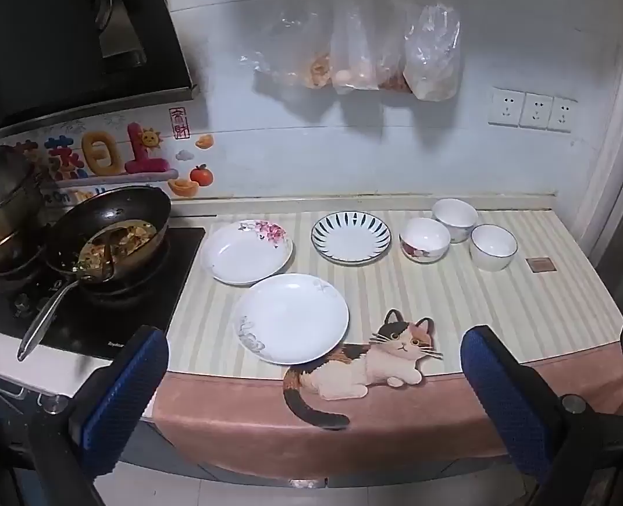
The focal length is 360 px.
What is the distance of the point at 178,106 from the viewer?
72.1cm

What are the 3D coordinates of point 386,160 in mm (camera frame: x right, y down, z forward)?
(178, -216, 811)

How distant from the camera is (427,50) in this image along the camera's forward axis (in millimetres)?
508

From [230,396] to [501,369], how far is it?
20.94 inches

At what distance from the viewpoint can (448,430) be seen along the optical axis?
19.92 inches

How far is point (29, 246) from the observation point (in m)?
0.711

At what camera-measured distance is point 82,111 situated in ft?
2.062

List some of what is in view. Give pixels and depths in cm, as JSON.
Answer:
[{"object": "striped counter cloth", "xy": [485, 311], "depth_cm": 64.2}]

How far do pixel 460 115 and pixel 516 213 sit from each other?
0.342 m

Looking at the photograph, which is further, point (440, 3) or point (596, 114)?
point (596, 114)

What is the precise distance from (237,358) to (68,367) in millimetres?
355

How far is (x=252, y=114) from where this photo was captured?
29.10 inches

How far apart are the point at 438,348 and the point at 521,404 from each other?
0.560 meters

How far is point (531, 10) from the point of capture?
52.6 cm

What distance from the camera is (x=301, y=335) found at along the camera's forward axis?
0.630 meters

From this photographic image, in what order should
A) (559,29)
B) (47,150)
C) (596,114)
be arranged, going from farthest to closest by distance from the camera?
(47,150) → (596,114) → (559,29)

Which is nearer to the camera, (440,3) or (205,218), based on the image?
(440,3)

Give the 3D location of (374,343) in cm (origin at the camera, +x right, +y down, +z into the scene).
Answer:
(11.1, 16.1, 61.1)
